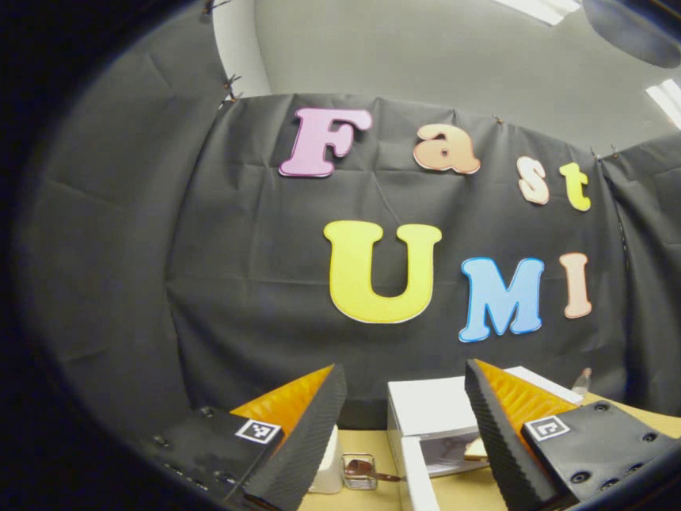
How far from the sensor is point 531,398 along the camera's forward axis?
0.246 ft

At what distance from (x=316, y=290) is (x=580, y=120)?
269.8 cm

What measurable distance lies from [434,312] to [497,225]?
412mm

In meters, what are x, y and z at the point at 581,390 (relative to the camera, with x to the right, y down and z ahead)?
(0.728, 0.525, 0.412)

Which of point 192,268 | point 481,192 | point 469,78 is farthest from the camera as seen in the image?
point 469,78

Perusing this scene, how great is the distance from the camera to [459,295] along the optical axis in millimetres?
698

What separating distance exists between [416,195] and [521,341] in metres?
0.684

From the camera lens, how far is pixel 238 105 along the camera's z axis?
824 millimetres

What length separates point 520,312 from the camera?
2.236ft

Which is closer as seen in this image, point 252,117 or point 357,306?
point 357,306

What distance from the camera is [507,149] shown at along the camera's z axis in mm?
800

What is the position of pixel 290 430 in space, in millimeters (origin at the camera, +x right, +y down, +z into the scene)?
(-27, 80, 80)

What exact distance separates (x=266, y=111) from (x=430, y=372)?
1.187 metres

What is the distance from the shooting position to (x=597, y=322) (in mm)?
621

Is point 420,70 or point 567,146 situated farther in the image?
point 420,70

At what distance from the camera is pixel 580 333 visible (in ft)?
2.076

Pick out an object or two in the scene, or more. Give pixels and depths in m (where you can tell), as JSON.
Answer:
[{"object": "sandwich", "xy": [477, 449]}, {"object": "small glass jar", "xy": [358, 469]}, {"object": "microwave", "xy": [429, 406], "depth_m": 0.445}]

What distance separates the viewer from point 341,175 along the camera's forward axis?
77.8cm
